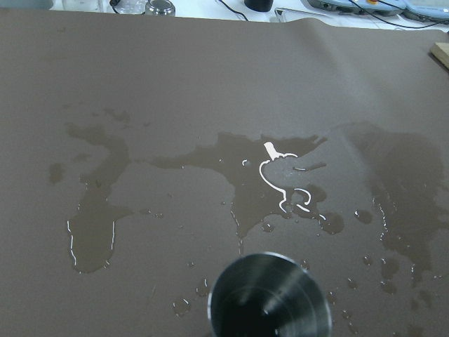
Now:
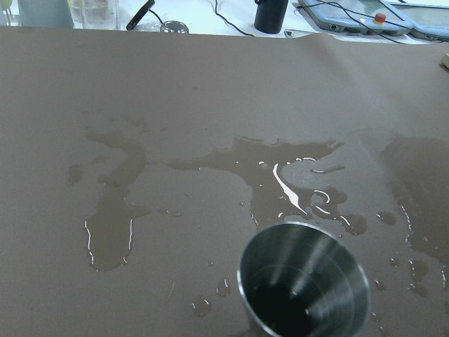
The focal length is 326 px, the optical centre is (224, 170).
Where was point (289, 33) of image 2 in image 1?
[280, 12]
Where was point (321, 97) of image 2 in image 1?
[307, 89]
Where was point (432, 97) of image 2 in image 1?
[417, 89]
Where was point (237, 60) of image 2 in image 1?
[224, 48]
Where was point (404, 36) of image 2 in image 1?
[397, 16]
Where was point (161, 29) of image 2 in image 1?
[146, 7]
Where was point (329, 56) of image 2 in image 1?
[317, 43]
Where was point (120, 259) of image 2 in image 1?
[102, 261]
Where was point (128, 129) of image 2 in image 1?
[110, 124]
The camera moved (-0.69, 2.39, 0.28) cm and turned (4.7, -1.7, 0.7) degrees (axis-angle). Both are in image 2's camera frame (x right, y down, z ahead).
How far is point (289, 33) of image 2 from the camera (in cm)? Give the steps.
Match in image 1: (280, 12)
Lens distortion: small
Without the rotation = (280, 12) rotated by (-4.7, 1.7, -0.7) degrees = (286, 42)
Disparity in y = 42 - 33 = 9 px, too small to triangulate
Depth by eye ≈ 79.0 cm
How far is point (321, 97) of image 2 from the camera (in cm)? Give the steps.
Match in image 1: (307, 89)
Lens distortion: small
Without the rotation = (307, 89) rotated by (-4.7, 1.7, -0.7) degrees = (315, 115)
Disparity in y = 115 - 97 = 18 px
Pixels from centre = 115 - 170 = -55 px
Depth = (focal length * move down - pixels from centre * move ahead) / disparity = (326 * 2.39 - (-55) * 0.28) / 18 = (779.14 - (-15.4)) / 18 = 794.54 / 18 = 44.1 cm
